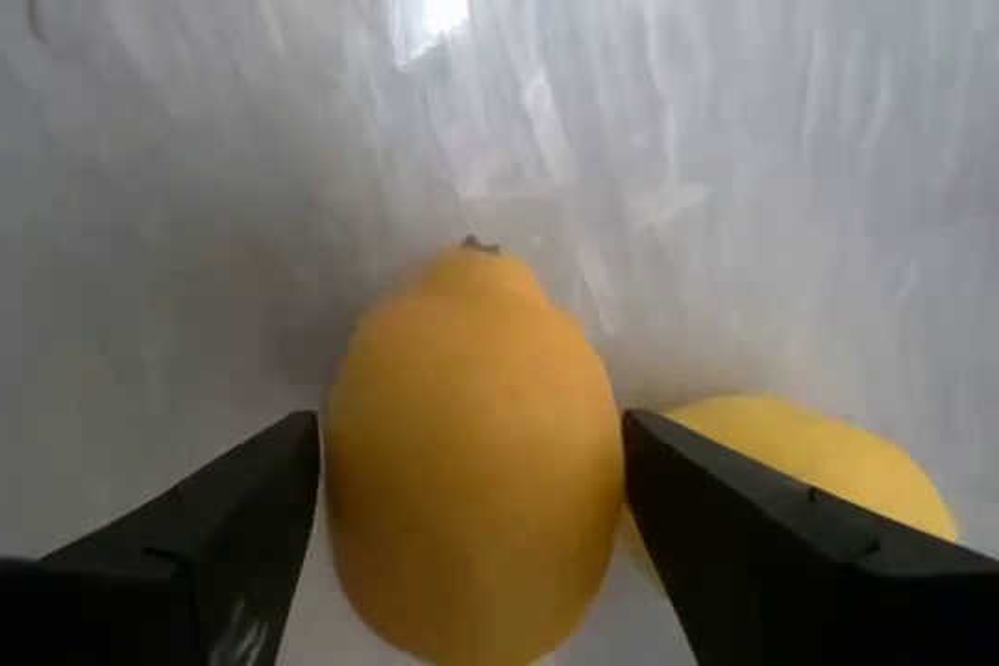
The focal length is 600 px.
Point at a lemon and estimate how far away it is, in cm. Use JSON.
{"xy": [472, 454], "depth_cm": 8.2}
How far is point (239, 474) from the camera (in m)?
0.08
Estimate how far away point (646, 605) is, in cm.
15.4
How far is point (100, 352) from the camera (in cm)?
11.6
